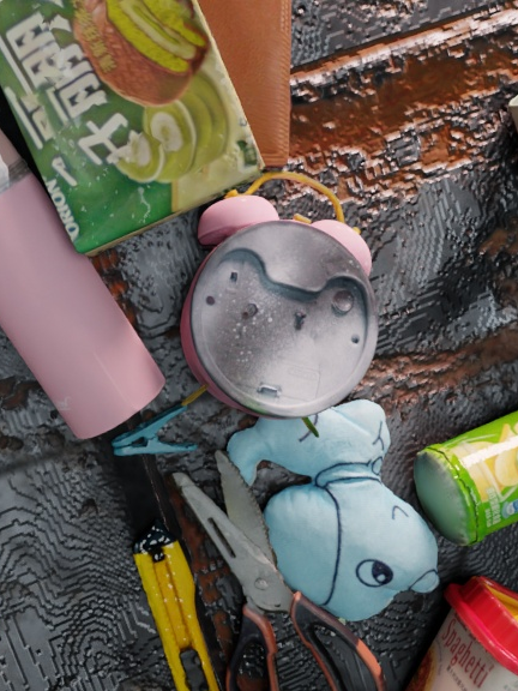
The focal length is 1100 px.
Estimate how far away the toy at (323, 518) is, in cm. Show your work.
Opposite edges: (269, 418), (360, 622)
Real span ≈ 14.6 cm
Span in the image = √((360 - 269)² + (622 - 418)²) = 223 px
Distance from the camera = focal length · real span / span in the image = 1100 · 14.6 / 223 = 72.0 cm
